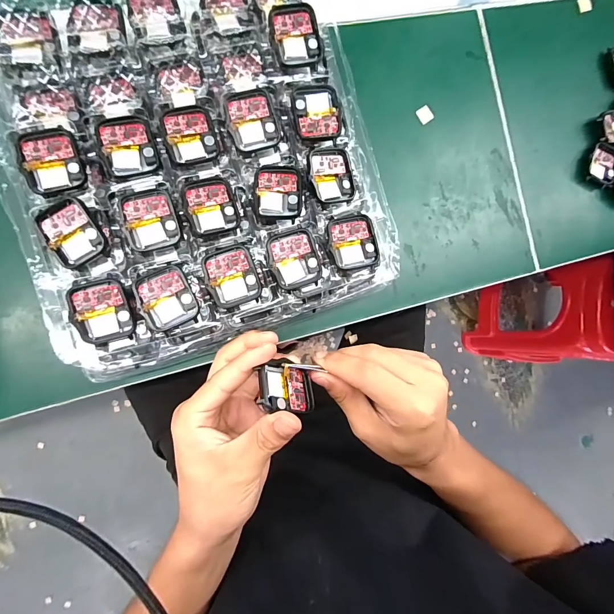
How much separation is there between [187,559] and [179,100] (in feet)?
1.106

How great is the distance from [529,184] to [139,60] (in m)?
0.400

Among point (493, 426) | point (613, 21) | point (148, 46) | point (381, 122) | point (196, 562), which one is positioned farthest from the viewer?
point (493, 426)

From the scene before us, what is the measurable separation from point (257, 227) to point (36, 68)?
18.7 centimetres

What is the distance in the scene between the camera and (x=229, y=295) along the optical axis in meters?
0.253

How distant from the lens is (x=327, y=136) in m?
0.264

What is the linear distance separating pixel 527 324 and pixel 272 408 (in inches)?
51.88

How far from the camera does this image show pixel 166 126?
24.4cm

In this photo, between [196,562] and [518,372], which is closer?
[196,562]

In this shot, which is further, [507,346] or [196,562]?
[507,346]

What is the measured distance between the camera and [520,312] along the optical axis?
121.5 cm

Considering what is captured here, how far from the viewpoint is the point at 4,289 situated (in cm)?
29.7

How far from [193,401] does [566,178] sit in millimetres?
458

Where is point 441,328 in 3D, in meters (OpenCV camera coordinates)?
(0.472, 0.075, 1.148)

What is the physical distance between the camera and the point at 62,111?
24.1 cm

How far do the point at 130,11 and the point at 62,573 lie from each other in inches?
50.49

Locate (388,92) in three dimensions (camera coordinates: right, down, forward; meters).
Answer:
(0.085, -0.225, 0.344)

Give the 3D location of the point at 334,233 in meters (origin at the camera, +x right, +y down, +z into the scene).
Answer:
(0.022, -0.058, 0.261)

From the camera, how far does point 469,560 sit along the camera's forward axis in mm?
251

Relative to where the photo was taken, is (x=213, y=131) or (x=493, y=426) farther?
(x=493, y=426)

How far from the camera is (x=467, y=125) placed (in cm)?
35.4

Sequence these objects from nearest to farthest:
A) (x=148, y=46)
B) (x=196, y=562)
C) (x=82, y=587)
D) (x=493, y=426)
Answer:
(x=196, y=562), (x=148, y=46), (x=82, y=587), (x=493, y=426)

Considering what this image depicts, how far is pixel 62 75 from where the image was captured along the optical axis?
9.32 inches
